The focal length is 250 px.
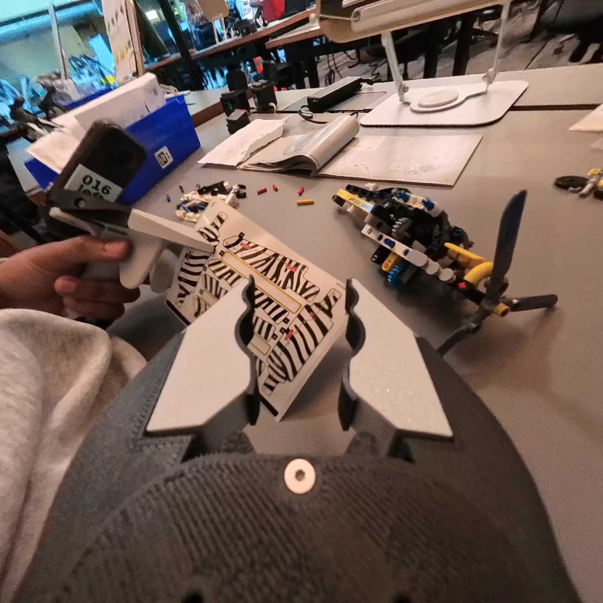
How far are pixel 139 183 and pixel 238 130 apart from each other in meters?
0.27

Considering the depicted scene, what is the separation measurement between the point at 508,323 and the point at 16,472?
0.919 feet

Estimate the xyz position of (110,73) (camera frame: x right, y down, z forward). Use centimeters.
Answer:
(-359.6, -428.8, 476.8)

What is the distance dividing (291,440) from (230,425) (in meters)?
0.11

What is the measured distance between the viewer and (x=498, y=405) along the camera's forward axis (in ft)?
0.48

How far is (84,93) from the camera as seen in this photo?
57.95 inches

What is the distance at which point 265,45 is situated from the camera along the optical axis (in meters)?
1.90

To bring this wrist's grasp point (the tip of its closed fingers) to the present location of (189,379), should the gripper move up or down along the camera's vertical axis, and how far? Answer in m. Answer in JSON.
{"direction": "down", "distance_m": 0.037}

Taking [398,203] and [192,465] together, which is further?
[398,203]

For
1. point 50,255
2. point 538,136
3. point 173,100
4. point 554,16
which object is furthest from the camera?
point 554,16

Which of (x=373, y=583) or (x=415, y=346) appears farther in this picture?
(x=415, y=346)

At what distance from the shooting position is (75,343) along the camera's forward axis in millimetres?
174

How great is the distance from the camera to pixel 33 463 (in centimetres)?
11.9

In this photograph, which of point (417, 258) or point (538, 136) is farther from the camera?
point (538, 136)

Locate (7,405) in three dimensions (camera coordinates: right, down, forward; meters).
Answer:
(-0.146, 0.052, 0.125)

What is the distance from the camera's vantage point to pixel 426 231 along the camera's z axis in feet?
0.58

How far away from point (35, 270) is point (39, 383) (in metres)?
0.11

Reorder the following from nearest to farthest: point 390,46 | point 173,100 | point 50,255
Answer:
point 50,255 < point 390,46 < point 173,100

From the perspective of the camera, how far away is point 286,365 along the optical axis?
0.552 ft

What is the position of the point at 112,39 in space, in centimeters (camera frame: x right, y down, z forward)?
(-78.8, -109.4, 105.5)

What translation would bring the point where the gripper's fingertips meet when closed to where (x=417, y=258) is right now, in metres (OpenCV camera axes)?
(0.074, -0.013, 0.008)

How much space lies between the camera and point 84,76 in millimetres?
4648

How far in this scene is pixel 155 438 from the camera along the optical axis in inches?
2.37

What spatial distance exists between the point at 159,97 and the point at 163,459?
756 mm

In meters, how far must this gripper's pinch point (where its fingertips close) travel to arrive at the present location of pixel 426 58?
2.26

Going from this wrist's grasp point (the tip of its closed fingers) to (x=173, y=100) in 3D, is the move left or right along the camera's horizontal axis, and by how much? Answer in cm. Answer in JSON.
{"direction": "left", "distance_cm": 29.1}

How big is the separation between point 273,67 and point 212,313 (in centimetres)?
84.0
